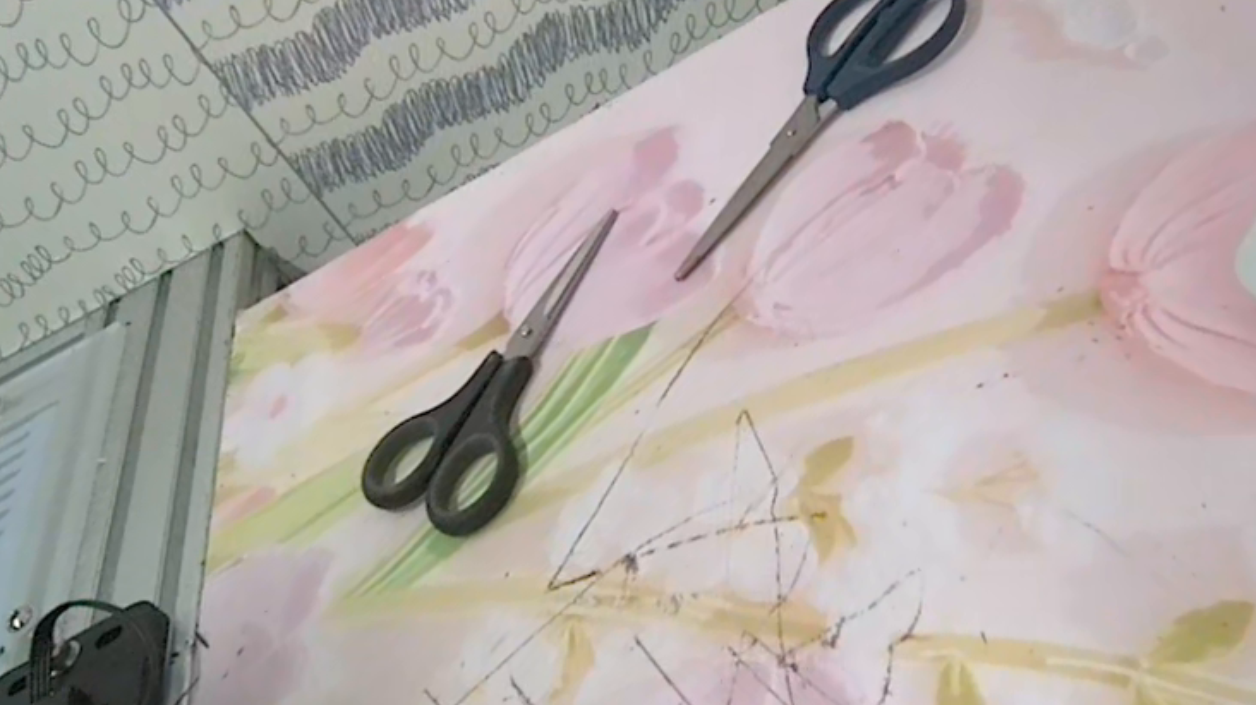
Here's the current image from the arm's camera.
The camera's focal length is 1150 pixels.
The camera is 0.27 meters above the table.
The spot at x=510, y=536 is 0.00 meters above the table.
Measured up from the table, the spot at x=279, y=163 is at 0.02 meters.
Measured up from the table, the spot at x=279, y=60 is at 0.06 meters.
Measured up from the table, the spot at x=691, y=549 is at 0.00 meters.
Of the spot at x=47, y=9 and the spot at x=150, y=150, the spot at x=150, y=150 is lower.
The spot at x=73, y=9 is 0.13 meters above the table.
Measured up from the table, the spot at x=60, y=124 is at 0.09 meters.
